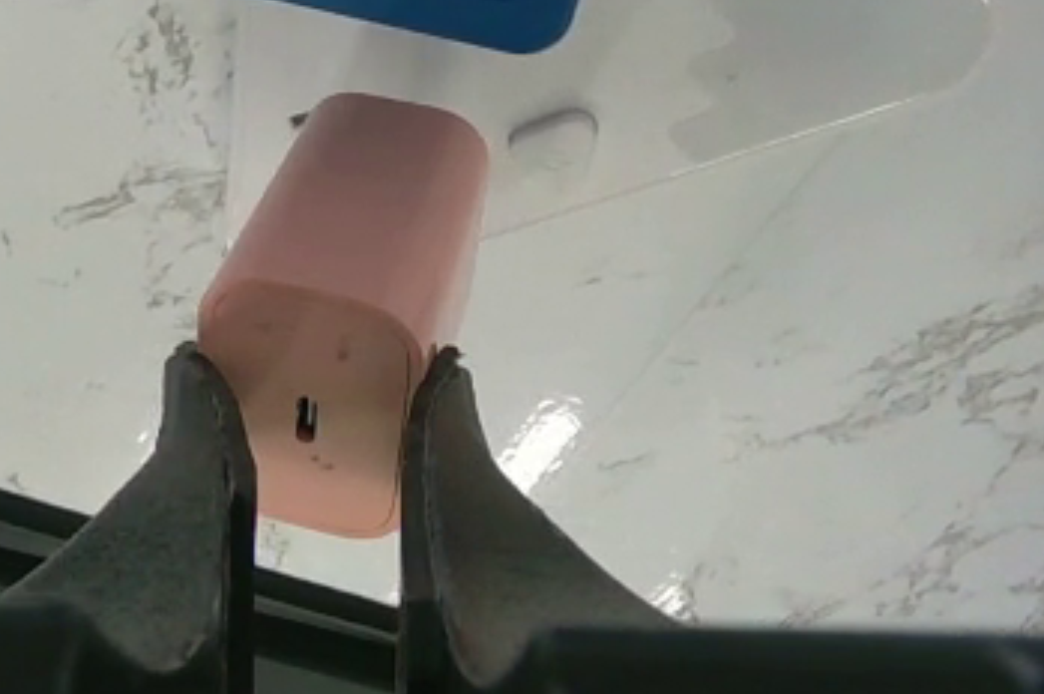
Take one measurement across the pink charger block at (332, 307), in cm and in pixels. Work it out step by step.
Real size: about 2.6 cm
Edge pixels: (219, 272), (436, 339)
Apparent size = sqrt((436 - 219)^2 + (339 - 272)^2) = 227 px
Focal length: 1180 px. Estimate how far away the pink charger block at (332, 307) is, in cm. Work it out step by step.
Depth = focal length * real size / apparent size = 1180 * 2.6 / 227 = 13.5 cm
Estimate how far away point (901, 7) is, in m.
0.173
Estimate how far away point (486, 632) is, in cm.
7.0
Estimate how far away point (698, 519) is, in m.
0.313
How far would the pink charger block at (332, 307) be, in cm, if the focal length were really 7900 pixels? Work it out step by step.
Depth = focal length * real size / apparent size = 7900 * 2.6 / 227 = 90.5 cm
